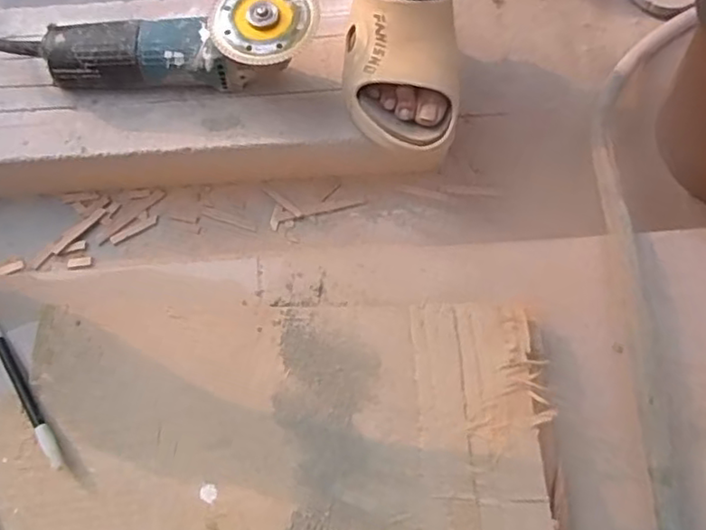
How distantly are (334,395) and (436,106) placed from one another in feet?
0.916

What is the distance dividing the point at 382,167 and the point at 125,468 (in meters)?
0.401

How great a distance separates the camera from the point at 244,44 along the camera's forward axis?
0.564m

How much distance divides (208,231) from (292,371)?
0.701 ft

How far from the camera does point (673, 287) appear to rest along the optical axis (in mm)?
581

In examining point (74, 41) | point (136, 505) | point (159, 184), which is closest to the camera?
point (136, 505)

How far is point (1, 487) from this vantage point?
0.449 metres

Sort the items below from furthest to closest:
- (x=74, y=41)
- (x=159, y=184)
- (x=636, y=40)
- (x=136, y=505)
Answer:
(x=636, y=40)
(x=159, y=184)
(x=74, y=41)
(x=136, y=505)

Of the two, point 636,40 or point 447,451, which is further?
point 636,40

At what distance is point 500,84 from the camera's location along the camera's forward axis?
0.740 meters

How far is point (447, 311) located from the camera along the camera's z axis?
51.8 cm

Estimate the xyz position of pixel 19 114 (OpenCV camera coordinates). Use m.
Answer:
(-0.335, -0.151, 0.596)

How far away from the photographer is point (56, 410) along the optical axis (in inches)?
18.49

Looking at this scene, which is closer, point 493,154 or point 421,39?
point 421,39

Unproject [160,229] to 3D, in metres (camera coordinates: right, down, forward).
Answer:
(-0.202, -0.037, 0.642)

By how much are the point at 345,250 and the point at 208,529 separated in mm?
300

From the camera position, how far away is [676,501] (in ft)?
1.671

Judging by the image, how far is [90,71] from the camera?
58.5cm

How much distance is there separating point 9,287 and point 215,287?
200mm

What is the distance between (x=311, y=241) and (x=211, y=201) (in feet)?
0.379

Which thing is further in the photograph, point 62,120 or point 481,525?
point 62,120

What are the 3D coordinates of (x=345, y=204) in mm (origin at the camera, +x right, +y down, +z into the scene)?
(-10, -64, 672)

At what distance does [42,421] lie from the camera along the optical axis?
18.16 inches
